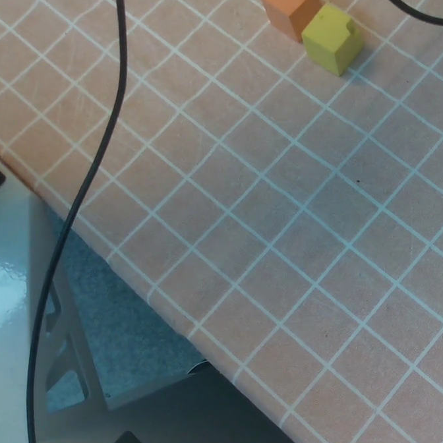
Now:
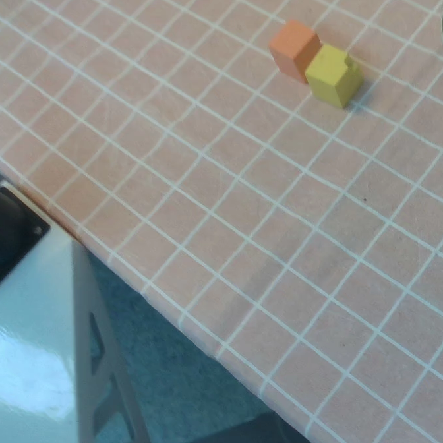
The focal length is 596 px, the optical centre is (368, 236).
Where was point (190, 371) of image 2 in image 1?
[142, 313]
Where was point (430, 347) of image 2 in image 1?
[417, 346]
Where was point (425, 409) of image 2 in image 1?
[408, 410]
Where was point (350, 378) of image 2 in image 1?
[331, 371]
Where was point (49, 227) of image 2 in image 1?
[4, 177]
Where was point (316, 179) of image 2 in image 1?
[306, 153]
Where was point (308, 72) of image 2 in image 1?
[306, 34]
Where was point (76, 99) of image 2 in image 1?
[36, 31]
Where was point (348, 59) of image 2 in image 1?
[350, 24]
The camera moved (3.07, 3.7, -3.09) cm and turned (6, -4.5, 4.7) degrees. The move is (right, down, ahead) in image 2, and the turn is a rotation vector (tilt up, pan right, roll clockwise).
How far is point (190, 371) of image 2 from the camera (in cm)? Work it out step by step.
Match in image 1: (142, 313)
Lens distortion: small
Without the rotation = (142, 313) rotated by (-6, 4.5, -4.7) degrees = (200, 391)
Disparity in y = 391 - 371 = 20 px
Pixels from centre = 391 - 236 = 155 px
Depth = (focal length * move down - pixels from centre * move ahead) / disparity = (596 * 3.7 - 155 * (-3.09)) / 20 = (2205.2 - (-478.95)) / 20 = 2684.15 / 20 = 134.2 cm
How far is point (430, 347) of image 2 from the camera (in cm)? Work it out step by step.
Match in image 1: (417, 346)
Lens distortion: small
Without the rotation = (417, 346) rotated by (-6, 4.5, -4.7) degrees = (478, 407)
Disparity in y = 407 - 347 = 60 px
Pixels from centre = 407 - 236 = 171 px
Depth = (focal length * move down - pixels from centre * move ahead) / disparity = (596 * 3.7 - 171 * (-3.09)) / 60 = (2205.2 - (-528.39)) / 60 = 2733.59 / 60 = 45.6 cm
